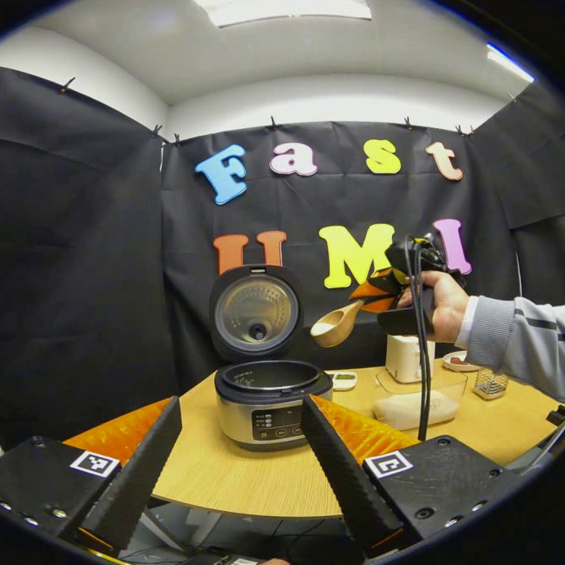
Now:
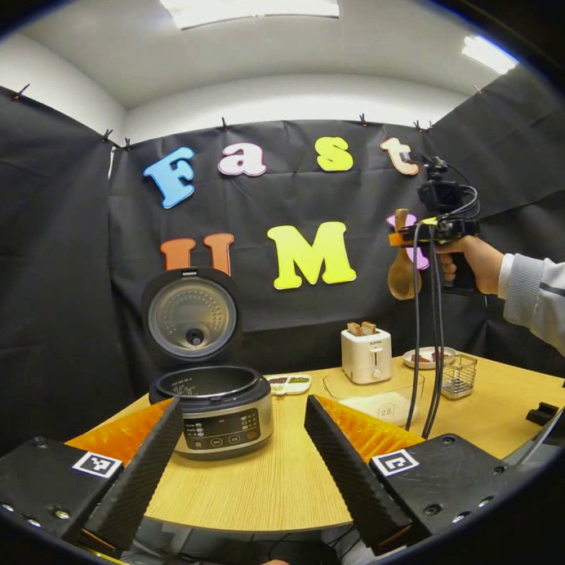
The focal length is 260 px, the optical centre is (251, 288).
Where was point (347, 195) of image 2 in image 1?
[396, 198]
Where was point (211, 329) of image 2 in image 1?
[273, 324]
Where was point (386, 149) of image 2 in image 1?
[431, 154]
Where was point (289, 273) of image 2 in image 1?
[339, 273]
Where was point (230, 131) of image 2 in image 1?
[280, 131]
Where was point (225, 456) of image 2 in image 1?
[283, 447]
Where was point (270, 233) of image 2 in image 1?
[321, 232]
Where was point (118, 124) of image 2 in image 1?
[164, 120]
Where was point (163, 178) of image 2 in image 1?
[215, 174]
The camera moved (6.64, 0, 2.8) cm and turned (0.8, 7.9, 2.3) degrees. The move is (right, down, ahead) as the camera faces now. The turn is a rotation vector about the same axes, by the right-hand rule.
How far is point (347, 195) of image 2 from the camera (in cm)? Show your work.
Match in image 1: (396, 198)
Lens distortion: too large to triangulate
Estimated depth ≈ 104.0 cm
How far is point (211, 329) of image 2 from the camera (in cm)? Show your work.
Match in image 1: (273, 324)
Lens distortion: too large to triangulate
Estimated depth ≈ 61.1 cm
